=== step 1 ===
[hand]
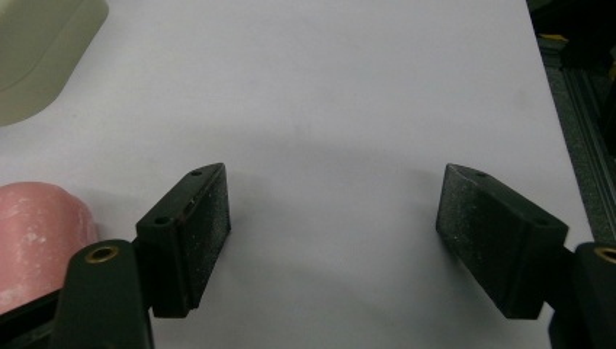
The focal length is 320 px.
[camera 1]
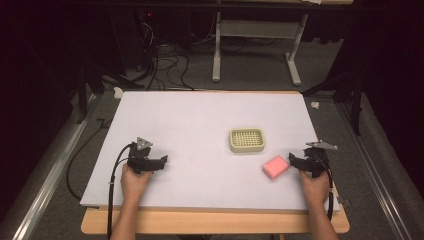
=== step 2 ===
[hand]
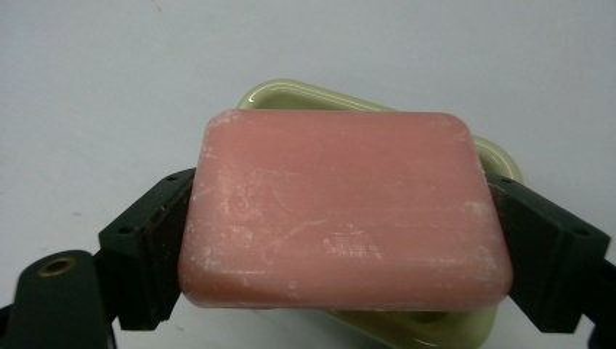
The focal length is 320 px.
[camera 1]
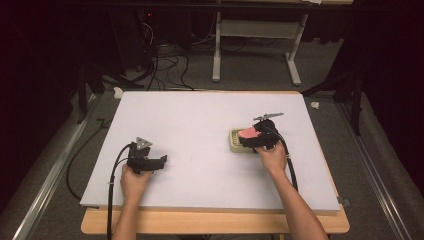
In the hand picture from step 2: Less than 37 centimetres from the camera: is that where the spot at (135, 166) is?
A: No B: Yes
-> B: Yes
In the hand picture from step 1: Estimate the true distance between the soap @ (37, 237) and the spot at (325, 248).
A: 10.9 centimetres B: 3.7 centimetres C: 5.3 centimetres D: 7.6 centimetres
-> D: 7.6 centimetres
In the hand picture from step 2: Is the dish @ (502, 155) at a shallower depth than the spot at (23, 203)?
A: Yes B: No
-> A: Yes
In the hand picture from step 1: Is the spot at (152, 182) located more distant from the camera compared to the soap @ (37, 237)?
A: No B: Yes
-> B: Yes
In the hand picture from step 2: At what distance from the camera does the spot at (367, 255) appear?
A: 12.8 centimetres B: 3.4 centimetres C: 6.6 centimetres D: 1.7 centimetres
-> C: 6.6 centimetres
